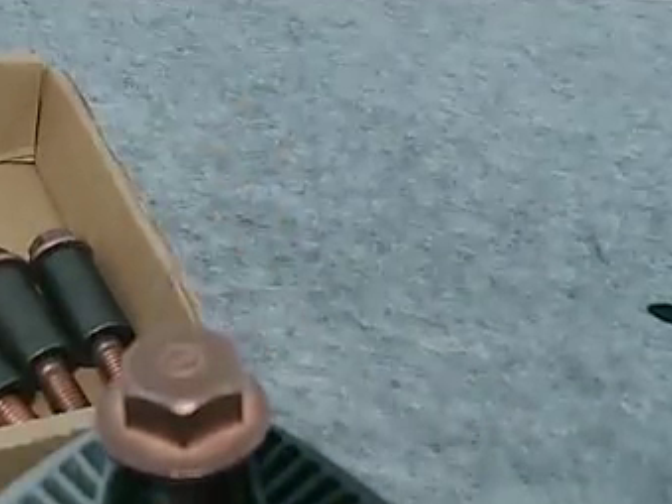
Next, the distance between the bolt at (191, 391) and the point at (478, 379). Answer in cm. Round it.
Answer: 21
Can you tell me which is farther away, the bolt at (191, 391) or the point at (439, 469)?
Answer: point at (439, 469)
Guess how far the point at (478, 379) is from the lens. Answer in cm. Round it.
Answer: 30
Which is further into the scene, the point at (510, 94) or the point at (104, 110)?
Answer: point at (510, 94)
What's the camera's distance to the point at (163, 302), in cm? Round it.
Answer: 24
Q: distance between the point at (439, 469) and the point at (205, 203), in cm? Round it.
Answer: 13
